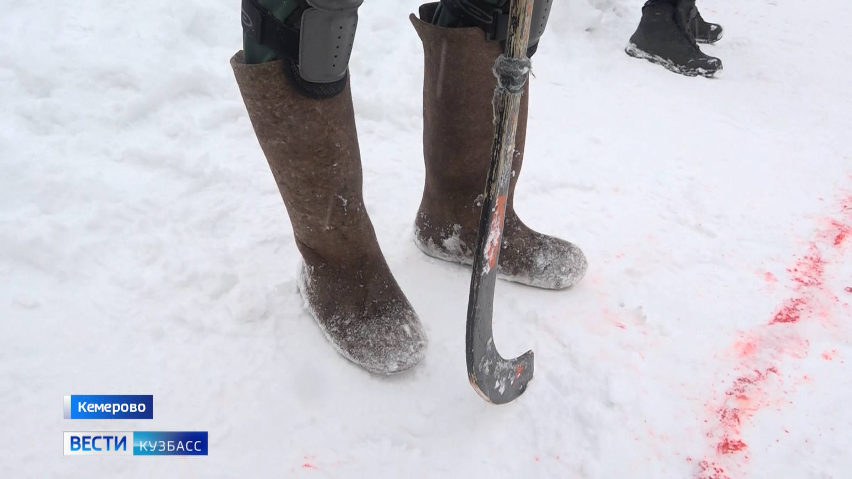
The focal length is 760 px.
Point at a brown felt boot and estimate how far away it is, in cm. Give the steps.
Location: (331, 221)
Edge pixels: (269, 62), (392, 372)
Span in the image = √((392 - 269)² + (372 - 62)²) = 334 px
Physical span ≈ 44.0 cm
Distance from the camera = focal length × physical span / span in the image = 760 × 44.0 / 334 = 100.1 cm
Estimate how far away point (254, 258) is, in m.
1.22
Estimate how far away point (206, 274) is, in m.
1.17
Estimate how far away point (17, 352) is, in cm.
100.5
